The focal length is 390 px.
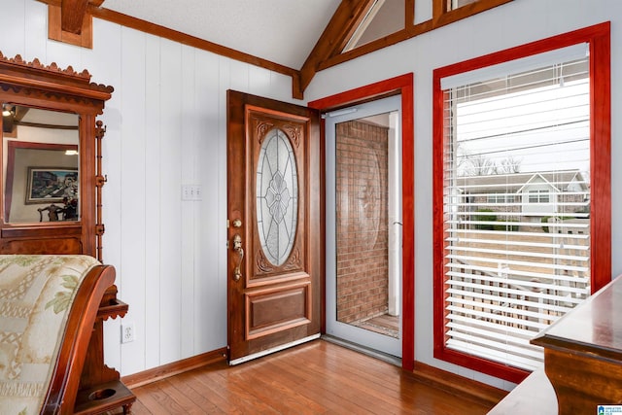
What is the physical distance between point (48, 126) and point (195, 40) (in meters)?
1.25

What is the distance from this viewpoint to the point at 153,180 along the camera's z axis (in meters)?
2.69

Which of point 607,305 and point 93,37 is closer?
point 607,305

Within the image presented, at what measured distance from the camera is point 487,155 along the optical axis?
2.43 metres

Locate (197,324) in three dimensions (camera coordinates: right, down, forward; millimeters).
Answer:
(-855, 881, 2916)

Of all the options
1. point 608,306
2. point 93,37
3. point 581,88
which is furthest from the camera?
point 93,37

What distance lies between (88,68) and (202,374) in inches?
86.1

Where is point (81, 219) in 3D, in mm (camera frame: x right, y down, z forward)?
(-1321, 67, 2219)

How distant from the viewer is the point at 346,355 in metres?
3.08

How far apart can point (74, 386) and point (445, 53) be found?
8.72 feet

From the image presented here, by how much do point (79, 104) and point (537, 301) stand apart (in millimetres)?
2858

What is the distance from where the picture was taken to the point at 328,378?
8.75 ft

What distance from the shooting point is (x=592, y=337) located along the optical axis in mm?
820

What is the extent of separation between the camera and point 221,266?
3066 millimetres

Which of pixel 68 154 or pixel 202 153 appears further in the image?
pixel 202 153

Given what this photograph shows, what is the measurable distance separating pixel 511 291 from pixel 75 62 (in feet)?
9.85

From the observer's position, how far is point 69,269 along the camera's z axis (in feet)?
3.83

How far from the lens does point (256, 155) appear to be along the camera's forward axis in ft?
9.89

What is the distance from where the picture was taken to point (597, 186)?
78.2 inches

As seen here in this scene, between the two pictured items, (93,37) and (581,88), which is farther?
(93,37)

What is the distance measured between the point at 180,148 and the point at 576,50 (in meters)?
2.52

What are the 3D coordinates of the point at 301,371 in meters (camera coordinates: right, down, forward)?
(-0.07, 1.18, 2.77)

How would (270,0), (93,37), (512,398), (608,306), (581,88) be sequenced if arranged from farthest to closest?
(270,0) > (93,37) > (581,88) > (512,398) > (608,306)
